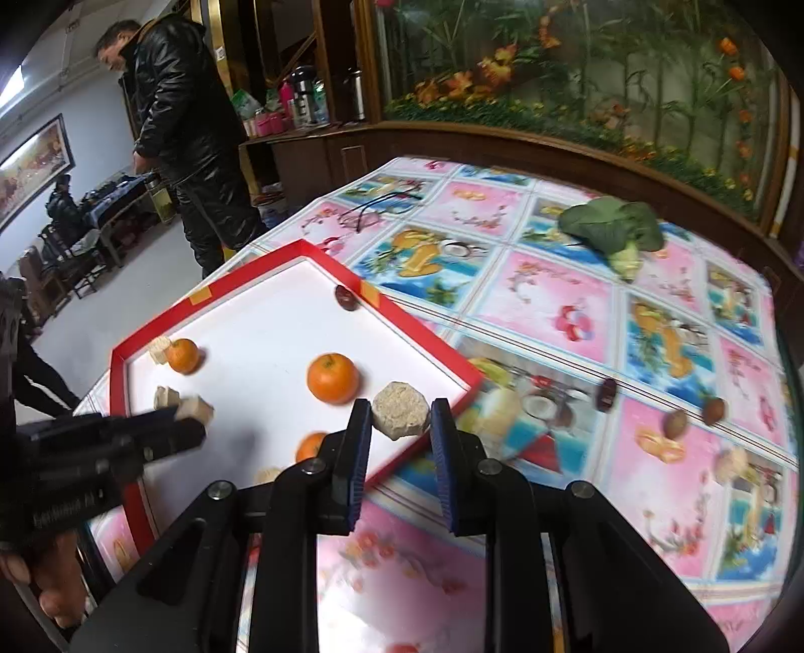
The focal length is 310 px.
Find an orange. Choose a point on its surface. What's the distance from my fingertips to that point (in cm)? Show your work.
Where the fingertips would meet: pixel (400, 416), depth ≈ 12.9 cm
Orange: pixel (333, 377), depth ≈ 19.2 cm
Ahead = object depth - fingertip depth = 19.2 - 12.9 = 6.3 cm
Right of the fingertips ≈ -4.2 cm
Down from the fingertips ≈ -0.7 cm
Total distance = sqrt(ahead^2 + right^2 + down^2) = sqrt(6.3^2 + (-4.2)^2 + (-0.7)^2) = 7.6 cm
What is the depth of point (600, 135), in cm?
77.9
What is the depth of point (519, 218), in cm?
38.4
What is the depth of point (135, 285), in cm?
191.1
